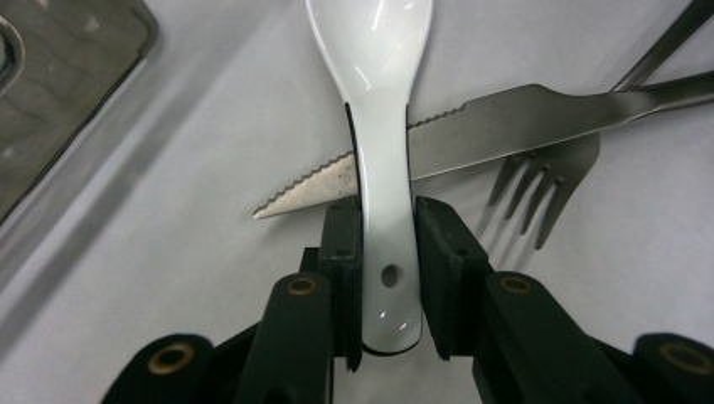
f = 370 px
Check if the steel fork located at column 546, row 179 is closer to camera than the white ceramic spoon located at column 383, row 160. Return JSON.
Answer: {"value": false}
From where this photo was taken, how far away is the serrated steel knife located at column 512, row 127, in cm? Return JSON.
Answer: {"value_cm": 10.9}
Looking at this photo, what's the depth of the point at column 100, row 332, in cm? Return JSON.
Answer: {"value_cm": 10.6}
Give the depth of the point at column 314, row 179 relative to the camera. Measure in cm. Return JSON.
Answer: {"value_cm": 9.8}
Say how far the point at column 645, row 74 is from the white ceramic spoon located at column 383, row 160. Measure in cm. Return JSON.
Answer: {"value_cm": 10.6}
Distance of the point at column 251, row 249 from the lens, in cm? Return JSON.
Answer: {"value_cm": 11.2}
